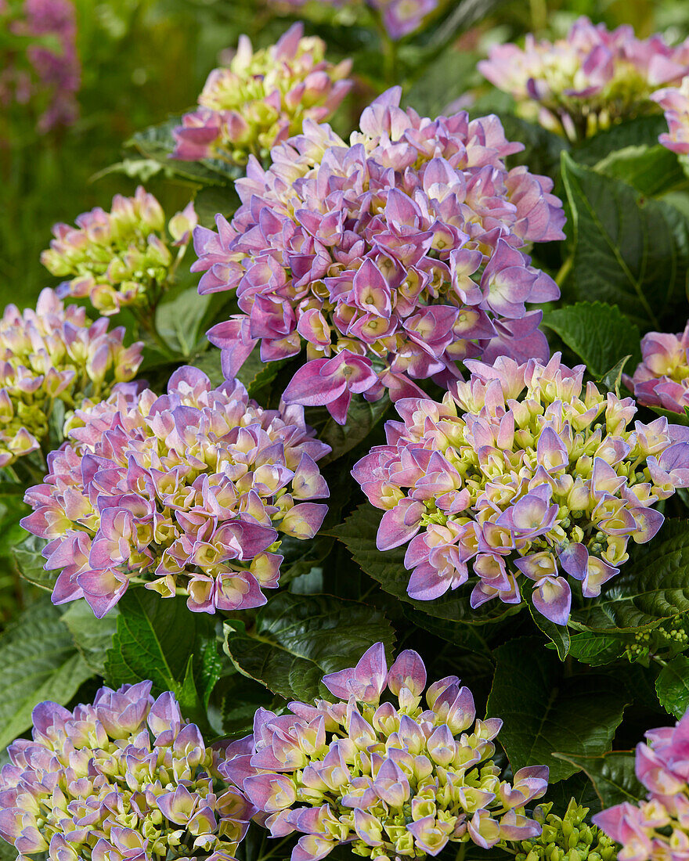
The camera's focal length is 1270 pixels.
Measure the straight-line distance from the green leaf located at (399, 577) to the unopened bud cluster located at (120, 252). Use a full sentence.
The vector from the green leaf located at (399, 577) to the unopened bud cluster located at (120, 252) has a length of 23.6 centimeters.
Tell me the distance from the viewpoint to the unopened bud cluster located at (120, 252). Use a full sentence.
The picture puts the unopened bud cluster located at (120, 252) at a depth of 62.3 centimeters.
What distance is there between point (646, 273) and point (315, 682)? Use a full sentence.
Going straight from point (646, 273) to point (315, 682) covers 28.8 centimeters.
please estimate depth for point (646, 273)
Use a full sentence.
The estimated depth of point (646, 273) from the camera is 64.6 centimeters.
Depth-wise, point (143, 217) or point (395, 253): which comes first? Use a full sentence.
Depth-wise, of point (143, 217) and point (395, 253), the nearer is point (395, 253).
